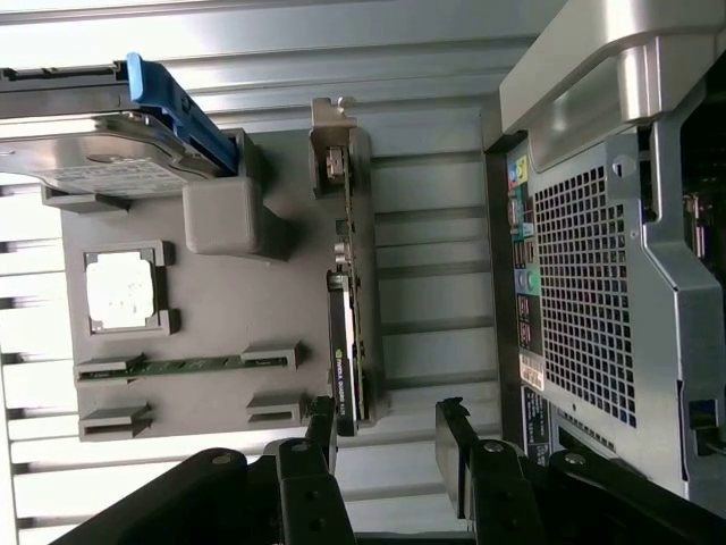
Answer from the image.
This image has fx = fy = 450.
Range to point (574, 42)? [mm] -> 177 millimetres
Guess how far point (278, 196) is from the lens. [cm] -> 31.5 centimetres
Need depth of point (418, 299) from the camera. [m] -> 0.321 metres
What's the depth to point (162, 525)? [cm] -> 7.8 centimetres
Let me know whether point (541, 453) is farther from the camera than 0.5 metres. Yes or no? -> no
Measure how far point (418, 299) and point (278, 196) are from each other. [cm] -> 12.2 centimetres
